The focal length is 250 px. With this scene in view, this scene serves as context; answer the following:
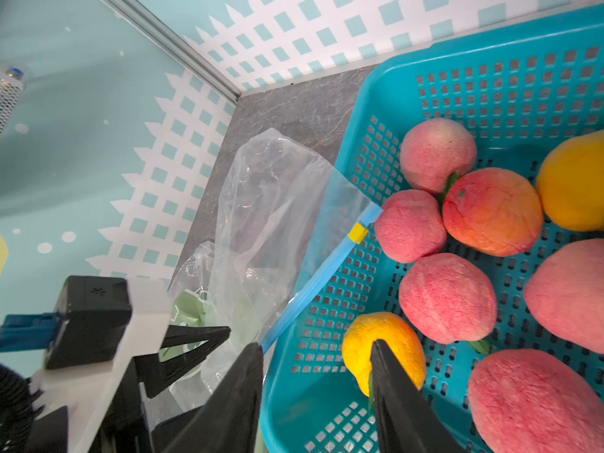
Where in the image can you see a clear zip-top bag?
[268,204]

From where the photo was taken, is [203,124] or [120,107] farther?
[203,124]

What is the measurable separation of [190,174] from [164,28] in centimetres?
30.3

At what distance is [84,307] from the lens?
13.0 cm

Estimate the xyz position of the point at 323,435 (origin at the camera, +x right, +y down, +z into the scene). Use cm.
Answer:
(2.0, 16.9, 22.3)

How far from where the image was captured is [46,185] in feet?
1.65

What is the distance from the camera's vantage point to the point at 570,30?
157 mm

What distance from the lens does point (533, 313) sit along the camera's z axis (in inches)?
7.14

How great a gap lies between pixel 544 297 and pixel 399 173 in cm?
17.6

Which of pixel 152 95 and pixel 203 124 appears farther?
pixel 203 124

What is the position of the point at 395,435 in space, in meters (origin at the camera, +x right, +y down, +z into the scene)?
(0.024, 0.050, 0.065)

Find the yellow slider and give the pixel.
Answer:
(359, 233)

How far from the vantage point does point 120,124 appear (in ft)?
1.85

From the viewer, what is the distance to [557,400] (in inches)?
5.68

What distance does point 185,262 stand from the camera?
0.58 metres

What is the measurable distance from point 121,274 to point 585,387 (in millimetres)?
751

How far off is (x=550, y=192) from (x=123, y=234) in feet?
2.40

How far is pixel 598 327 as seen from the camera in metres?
0.15

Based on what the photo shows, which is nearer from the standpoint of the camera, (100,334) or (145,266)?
(100,334)
